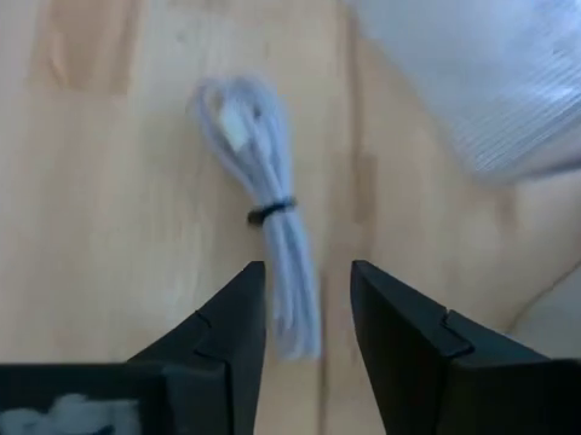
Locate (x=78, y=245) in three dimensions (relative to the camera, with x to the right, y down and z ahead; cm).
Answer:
(-8.3, 1.1, 15.0)

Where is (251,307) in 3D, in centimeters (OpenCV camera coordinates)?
(-0.8, 1.8, 7.7)

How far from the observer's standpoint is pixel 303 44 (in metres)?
0.184

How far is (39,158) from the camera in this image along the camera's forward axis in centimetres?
15.5

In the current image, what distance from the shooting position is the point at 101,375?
0.113 ft

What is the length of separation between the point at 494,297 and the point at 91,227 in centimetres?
16.9

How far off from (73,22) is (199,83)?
63mm

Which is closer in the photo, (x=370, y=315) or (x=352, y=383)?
(x=370, y=315)

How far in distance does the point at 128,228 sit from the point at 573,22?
236 mm

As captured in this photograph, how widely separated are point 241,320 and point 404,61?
0.161 metres

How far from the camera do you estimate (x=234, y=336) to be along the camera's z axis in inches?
2.55

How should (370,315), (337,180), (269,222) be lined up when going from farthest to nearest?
(337,180) → (269,222) → (370,315)

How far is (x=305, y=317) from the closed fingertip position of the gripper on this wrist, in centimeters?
4.2

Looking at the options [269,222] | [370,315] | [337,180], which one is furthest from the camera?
[337,180]

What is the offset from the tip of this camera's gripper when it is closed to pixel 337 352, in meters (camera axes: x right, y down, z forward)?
(0.011, 0.035, 0.046)

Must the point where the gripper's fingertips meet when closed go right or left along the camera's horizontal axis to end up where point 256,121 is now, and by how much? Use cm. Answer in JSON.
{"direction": "left", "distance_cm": 2.1}

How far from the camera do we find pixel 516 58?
0.190 m

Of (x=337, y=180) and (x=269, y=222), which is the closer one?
(x=269, y=222)

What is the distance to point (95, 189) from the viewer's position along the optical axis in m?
0.156

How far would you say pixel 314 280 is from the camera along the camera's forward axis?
0.152m

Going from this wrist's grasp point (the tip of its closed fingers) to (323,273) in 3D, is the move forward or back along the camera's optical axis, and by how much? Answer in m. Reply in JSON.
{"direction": "forward", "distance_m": 0.052}

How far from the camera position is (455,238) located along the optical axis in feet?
0.568

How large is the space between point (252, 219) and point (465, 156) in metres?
0.102

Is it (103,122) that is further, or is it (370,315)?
(103,122)

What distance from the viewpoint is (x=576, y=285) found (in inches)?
6.95

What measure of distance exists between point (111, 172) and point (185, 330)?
0.113m

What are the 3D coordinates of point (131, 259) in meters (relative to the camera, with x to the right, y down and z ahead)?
(-0.062, 0.016, 0.152)
